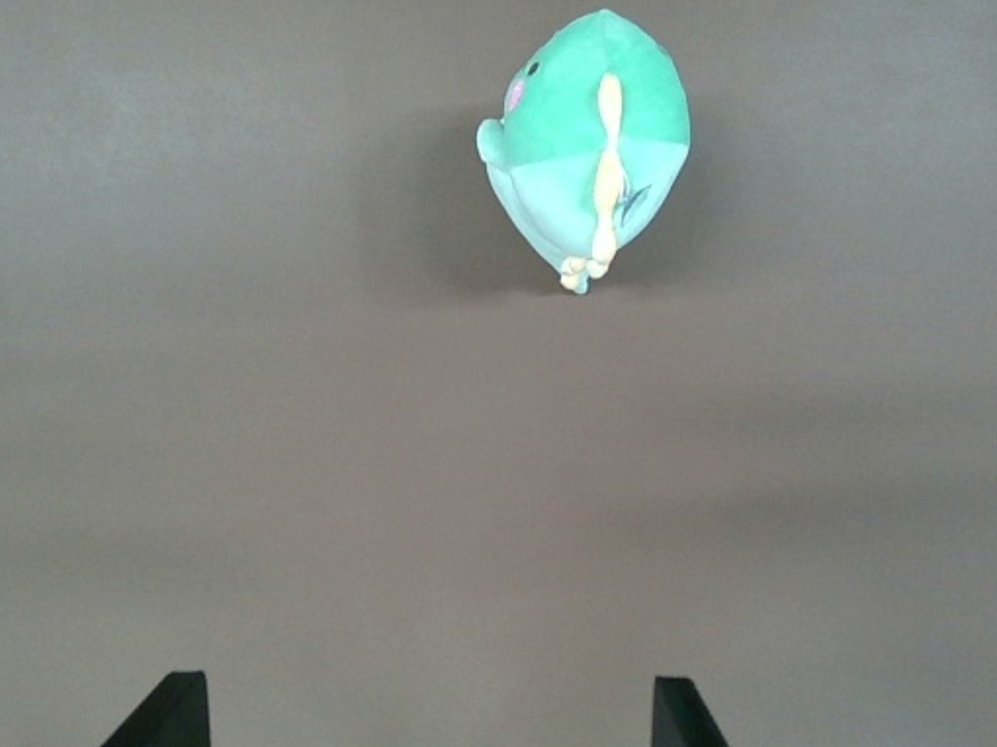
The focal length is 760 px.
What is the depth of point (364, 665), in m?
0.67
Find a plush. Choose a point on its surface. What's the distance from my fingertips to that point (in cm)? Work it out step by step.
Where the fingertips would meet: at (438, 695), depth ≈ 16.4 cm
Plush: at (585, 153), depth ≈ 39.0 cm
Ahead = object depth - fingertip depth = 39.0 - 16.4 = 22.6 cm
Right of the fingertips ≈ 6.1 cm
Down from the fingertips ≈ -19.7 cm
Distance = √(ahead² + right² + down²) = √(22.6² + 6.1² + (-19.7)²) = 30.6 cm
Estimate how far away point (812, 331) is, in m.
0.59
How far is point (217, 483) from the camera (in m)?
0.63
